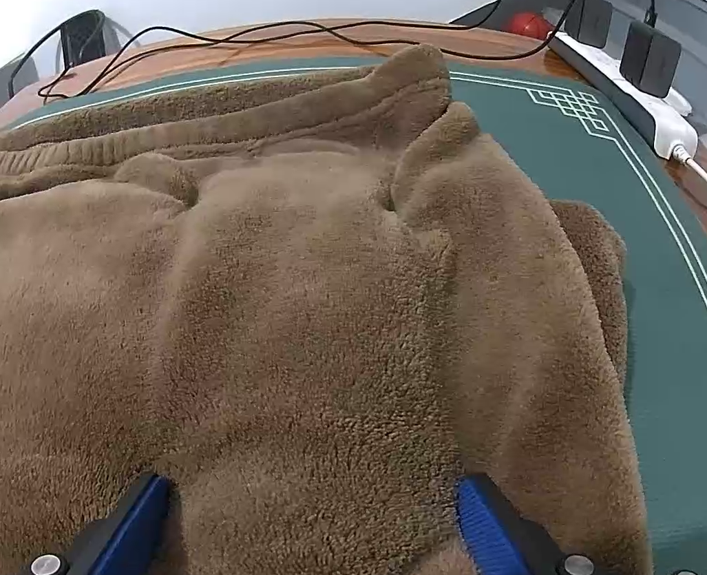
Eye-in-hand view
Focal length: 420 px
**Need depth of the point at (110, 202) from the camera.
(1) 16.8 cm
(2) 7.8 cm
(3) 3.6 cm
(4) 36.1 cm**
1

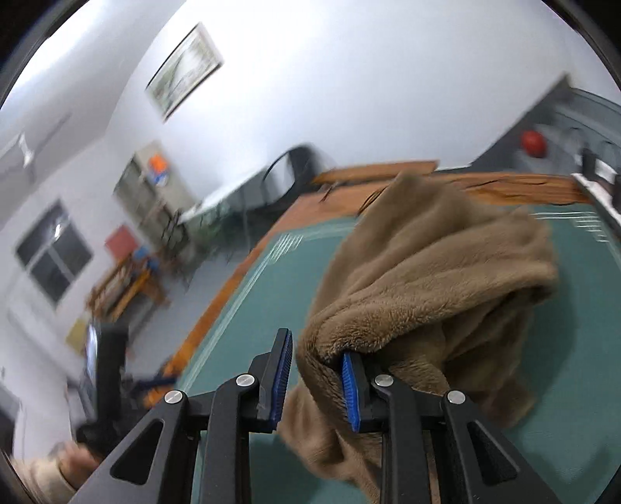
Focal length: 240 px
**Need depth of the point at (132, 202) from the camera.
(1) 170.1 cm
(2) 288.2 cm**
2

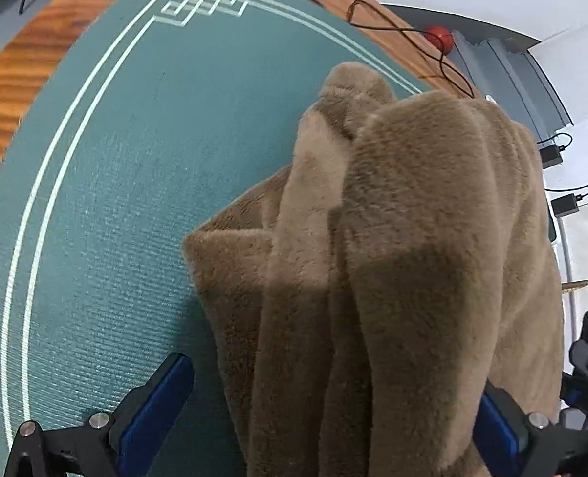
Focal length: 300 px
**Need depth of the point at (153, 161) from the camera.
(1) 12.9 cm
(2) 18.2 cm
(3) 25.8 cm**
1

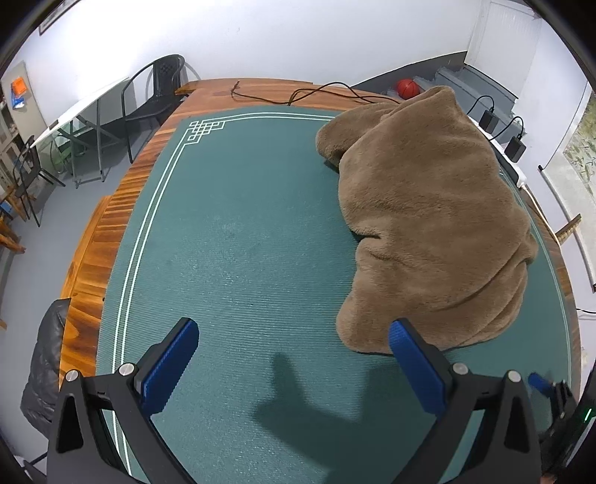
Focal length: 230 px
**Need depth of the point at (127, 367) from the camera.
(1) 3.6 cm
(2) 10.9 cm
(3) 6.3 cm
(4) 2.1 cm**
3

